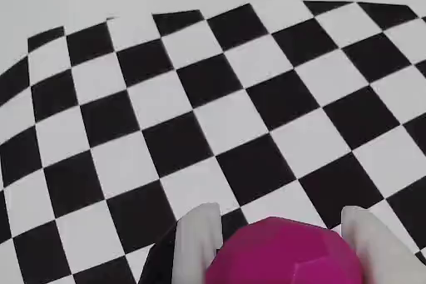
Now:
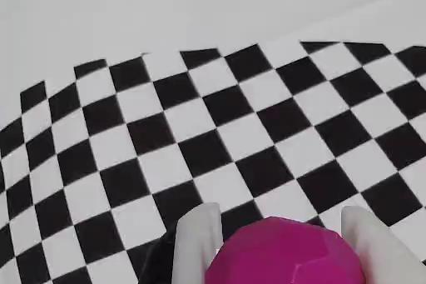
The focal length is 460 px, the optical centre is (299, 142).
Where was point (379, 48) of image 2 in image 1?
[403, 10]
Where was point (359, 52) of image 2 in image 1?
[378, 14]
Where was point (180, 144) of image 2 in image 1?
[145, 131]
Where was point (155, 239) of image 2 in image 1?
[110, 260]
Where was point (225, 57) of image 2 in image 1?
[207, 20]
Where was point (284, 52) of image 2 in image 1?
[284, 15]
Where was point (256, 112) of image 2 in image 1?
[246, 89]
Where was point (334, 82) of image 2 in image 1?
[348, 50]
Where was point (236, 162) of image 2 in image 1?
[217, 157]
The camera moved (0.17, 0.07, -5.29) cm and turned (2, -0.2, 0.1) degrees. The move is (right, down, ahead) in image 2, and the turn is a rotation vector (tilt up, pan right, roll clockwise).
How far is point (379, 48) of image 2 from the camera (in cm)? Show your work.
Match in image 1: (403, 10)
Lens distortion: too large to triangulate
Depth ≈ 23.6 cm
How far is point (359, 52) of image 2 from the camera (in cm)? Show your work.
Match in image 1: (378, 14)
Lens distortion: too large to triangulate
Depth ≈ 23.5 cm
